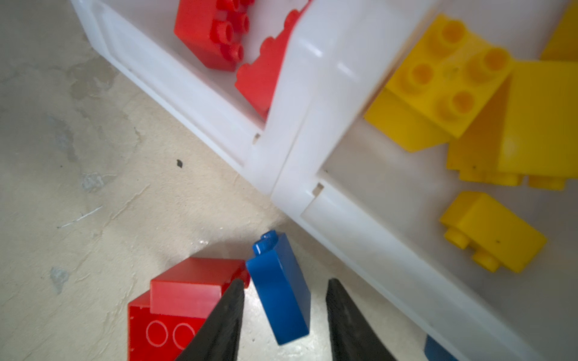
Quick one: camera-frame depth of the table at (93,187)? 14.4cm.
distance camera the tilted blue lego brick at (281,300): 9.4cm.
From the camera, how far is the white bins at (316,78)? 4.8cm.
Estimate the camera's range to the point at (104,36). 9.7cm.
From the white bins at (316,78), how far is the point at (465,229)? 9.9cm.
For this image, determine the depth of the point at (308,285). 12.2cm.
